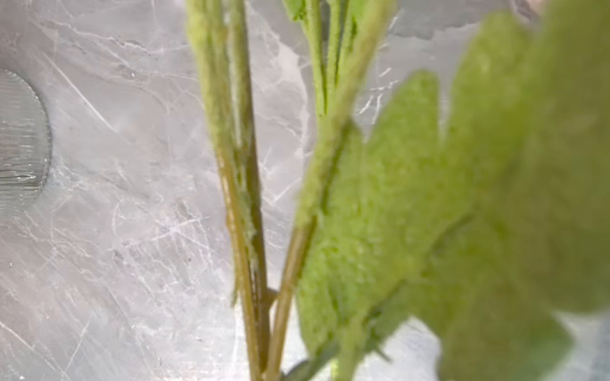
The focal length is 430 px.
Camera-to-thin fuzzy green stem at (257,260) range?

90 mm

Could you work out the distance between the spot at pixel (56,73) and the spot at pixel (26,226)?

92 mm

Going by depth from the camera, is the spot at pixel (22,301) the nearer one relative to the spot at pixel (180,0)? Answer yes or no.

no

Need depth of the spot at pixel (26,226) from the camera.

258 mm

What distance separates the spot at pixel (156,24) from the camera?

230 mm

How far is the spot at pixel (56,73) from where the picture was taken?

247 mm

